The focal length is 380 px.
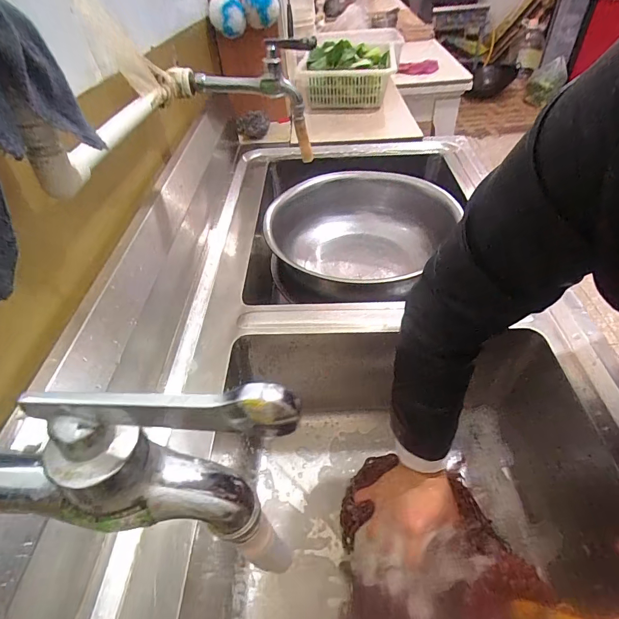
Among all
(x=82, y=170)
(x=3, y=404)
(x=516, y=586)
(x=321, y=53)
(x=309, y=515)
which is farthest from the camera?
(x=321, y=53)

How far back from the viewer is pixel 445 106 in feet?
4.98

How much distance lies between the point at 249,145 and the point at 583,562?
99.4 centimetres

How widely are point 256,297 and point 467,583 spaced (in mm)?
664

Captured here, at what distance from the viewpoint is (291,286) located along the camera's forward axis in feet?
2.48

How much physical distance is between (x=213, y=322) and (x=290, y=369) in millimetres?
137

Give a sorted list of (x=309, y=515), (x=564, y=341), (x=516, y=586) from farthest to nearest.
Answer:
1. (x=309, y=515)
2. (x=564, y=341)
3. (x=516, y=586)

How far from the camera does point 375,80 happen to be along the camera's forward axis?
0.99 meters

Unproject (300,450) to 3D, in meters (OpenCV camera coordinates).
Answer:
(-0.015, 0.232, 0.621)

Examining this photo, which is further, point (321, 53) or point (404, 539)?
point (321, 53)

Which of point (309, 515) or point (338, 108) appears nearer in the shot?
point (309, 515)

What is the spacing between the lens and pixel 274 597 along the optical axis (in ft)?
1.59

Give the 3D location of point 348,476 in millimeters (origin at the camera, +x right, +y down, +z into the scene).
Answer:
(62, 262, 590)

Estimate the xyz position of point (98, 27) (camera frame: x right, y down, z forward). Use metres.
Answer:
(-0.241, -0.322, 0.430)

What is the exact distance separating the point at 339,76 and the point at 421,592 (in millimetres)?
1089

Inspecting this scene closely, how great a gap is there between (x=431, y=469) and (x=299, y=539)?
0.22 metres

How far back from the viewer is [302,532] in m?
0.54

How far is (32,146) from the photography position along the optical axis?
277mm

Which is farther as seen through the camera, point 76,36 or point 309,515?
point 309,515

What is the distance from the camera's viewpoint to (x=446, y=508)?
17.68 inches

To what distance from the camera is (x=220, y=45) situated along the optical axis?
0.95 m

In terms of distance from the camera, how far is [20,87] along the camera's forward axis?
0.760ft

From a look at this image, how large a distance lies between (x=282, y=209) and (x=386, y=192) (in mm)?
244
